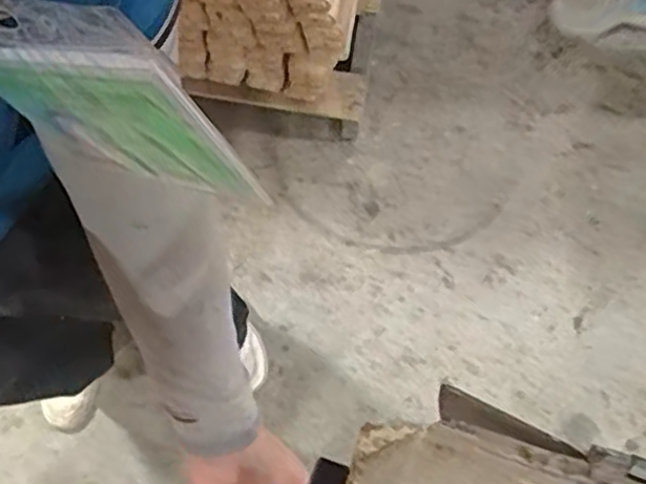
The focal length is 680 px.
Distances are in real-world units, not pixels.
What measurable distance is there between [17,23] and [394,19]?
1407mm

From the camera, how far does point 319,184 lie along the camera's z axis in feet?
4.397

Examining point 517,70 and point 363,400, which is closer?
point 363,400

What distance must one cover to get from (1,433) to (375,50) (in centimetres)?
102.9

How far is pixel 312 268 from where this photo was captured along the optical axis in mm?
1291

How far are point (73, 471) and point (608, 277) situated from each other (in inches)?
40.97

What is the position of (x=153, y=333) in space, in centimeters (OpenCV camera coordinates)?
(-10.6, 5.7, 42.4)

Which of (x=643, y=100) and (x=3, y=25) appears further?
(x=643, y=100)

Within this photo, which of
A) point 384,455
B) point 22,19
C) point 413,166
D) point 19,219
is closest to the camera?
point 22,19

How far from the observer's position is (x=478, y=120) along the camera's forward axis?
4.624ft

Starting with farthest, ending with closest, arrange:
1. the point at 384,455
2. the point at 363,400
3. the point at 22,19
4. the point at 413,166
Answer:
the point at 413,166
the point at 363,400
the point at 384,455
the point at 22,19

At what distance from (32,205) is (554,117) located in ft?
4.048

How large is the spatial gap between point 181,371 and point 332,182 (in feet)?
3.079

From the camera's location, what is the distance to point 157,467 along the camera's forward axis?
1199 millimetres

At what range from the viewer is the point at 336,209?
1329 millimetres

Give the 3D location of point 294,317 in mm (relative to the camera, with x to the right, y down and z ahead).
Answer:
(-53, 140, 1260)

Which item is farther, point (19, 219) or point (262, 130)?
point (262, 130)

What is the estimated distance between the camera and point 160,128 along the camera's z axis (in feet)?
0.609

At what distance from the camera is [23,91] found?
0.202 metres

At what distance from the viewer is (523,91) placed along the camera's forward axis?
4.683 feet

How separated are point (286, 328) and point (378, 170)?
36.7 cm

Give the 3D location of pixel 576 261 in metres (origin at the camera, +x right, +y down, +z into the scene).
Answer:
(0.480, 0.037, 1.320)

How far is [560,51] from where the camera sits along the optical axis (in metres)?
1.440
